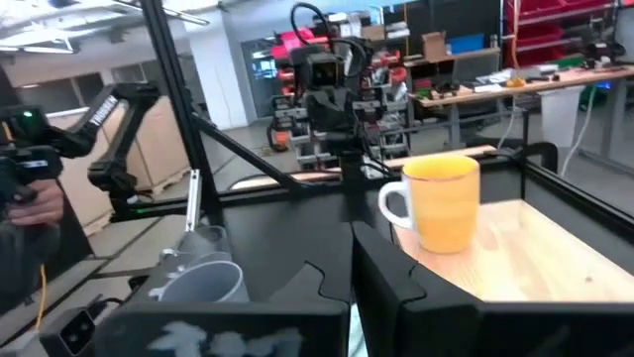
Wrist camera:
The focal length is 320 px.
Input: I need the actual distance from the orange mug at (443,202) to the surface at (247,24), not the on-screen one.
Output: 491.9 centimeters.
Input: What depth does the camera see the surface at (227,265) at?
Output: 36.1 centimeters.
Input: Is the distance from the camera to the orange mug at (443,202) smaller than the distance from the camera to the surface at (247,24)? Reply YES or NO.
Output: YES.
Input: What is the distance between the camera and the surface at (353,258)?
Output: 7.8 centimeters.
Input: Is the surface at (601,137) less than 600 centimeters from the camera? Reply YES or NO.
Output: YES.
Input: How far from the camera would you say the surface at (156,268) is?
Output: 55.2 centimeters.
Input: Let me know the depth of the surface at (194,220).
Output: 70.4 centimeters.
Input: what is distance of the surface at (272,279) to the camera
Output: 47.0 centimeters.
